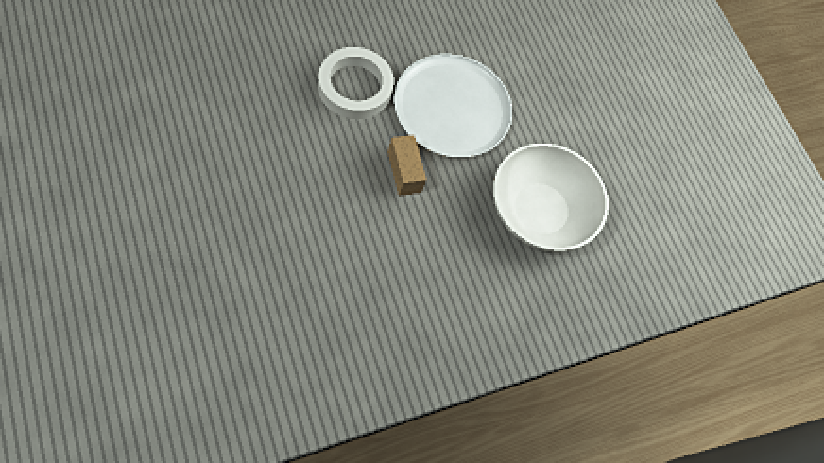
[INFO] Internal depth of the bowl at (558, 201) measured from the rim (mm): 43 mm
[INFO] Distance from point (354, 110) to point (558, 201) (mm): 316 mm
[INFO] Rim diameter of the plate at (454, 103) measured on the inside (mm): 172 mm
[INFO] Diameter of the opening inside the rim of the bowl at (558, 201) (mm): 154 mm
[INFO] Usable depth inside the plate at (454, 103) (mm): 9 mm
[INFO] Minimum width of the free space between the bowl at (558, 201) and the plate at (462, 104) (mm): 37 mm
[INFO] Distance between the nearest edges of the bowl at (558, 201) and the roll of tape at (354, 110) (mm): 187 mm
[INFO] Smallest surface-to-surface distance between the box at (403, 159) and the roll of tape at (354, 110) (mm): 60 mm
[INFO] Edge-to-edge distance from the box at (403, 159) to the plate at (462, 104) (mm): 9 mm
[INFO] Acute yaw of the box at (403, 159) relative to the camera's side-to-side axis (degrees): 76°
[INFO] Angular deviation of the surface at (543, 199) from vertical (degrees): 90°
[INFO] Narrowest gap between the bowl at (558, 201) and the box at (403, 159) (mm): 92 mm
